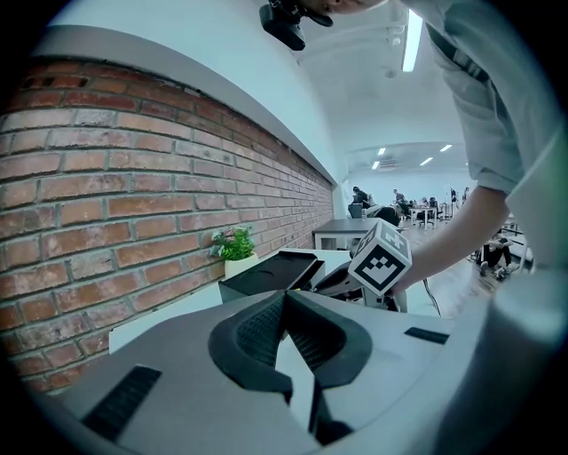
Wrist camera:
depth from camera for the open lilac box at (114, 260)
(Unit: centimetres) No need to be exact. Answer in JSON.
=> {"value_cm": null}
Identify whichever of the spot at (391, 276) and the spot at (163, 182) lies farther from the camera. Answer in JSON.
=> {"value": "spot at (163, 182)"}
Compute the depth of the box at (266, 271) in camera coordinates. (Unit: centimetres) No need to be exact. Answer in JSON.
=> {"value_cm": 33}
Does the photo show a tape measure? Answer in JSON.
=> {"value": false}
